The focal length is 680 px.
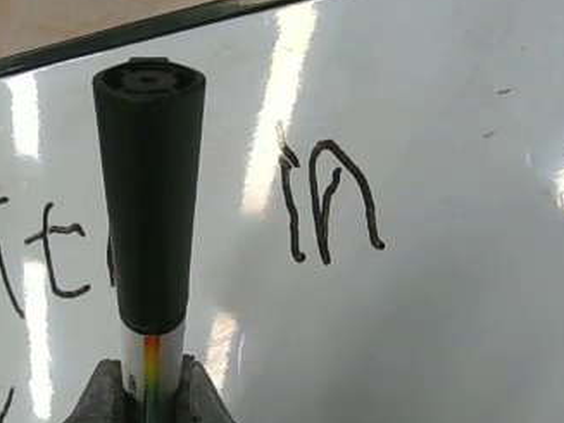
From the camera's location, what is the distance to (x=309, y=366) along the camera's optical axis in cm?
18.3

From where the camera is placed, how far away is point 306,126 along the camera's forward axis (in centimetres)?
18.7

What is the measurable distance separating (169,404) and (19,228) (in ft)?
0.373

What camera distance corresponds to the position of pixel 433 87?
17.9 cm

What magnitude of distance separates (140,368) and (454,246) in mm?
94

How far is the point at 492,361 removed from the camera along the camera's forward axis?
0.172 meters

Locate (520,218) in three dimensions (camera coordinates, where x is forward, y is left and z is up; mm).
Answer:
(173, -56, -2)

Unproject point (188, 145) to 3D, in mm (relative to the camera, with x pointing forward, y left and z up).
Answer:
(83, 12, 8)

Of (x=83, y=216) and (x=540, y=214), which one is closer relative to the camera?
(x=540, y=214)

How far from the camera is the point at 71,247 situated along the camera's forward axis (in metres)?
0.204

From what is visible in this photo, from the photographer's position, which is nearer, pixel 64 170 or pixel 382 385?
pixel 382 385

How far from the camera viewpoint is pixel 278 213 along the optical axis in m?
0.188

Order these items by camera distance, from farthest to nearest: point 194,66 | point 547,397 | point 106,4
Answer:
point 106,4, point 194,66, point 547,397

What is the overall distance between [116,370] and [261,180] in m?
0.076

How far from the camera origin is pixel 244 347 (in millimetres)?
188

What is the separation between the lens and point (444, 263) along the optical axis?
0.578ft

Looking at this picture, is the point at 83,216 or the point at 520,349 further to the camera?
the point at 83,216

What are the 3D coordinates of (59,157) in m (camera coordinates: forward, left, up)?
(0.207, 0.069, 0.017)

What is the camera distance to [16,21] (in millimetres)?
574

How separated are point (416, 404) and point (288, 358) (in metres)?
0.035

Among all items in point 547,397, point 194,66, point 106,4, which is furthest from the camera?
point 106,4
